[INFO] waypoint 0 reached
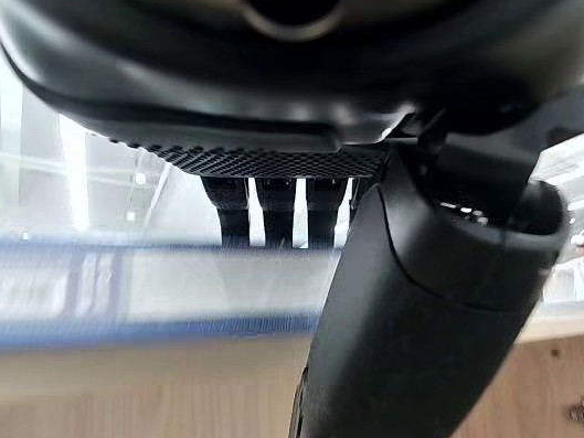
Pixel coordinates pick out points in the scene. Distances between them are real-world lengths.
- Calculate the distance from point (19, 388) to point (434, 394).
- 13.6 centimetres
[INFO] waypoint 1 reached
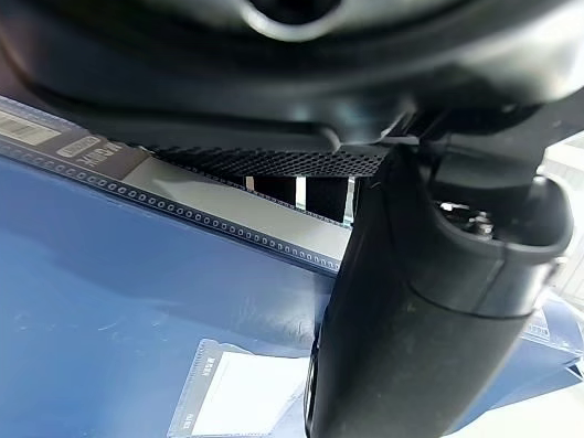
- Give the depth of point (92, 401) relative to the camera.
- 12.1 centimetres
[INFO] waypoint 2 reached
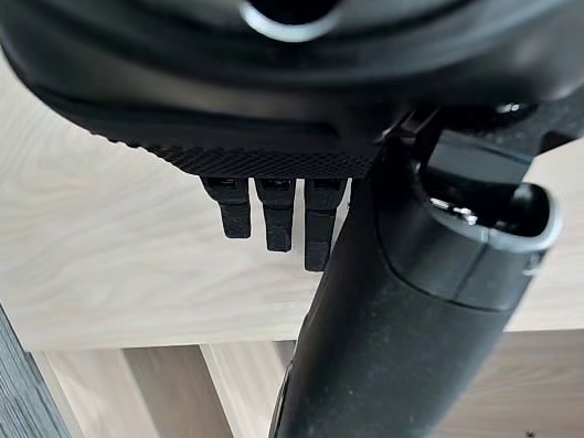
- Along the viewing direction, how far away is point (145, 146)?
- 6.8 centimetres
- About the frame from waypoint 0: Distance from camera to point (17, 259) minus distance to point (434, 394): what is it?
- 4.9 centimetres
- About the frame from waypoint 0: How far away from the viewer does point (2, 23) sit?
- 5.0 centimetres
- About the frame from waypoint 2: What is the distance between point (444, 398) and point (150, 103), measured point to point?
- 8.4 centimetres
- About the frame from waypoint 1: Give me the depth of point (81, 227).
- 9.1 centimetres
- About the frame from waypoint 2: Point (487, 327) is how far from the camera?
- 6.4 centimetres
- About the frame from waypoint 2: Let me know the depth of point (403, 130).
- 6.0 centimetres
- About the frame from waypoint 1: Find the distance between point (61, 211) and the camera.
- 8.9 centimetres
